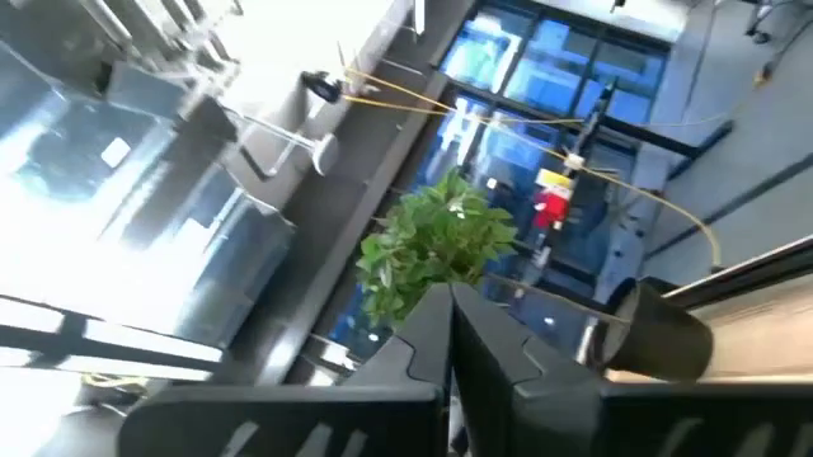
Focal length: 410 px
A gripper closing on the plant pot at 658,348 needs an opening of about ten centimetres.
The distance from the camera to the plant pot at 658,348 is forty-seven centimetres.
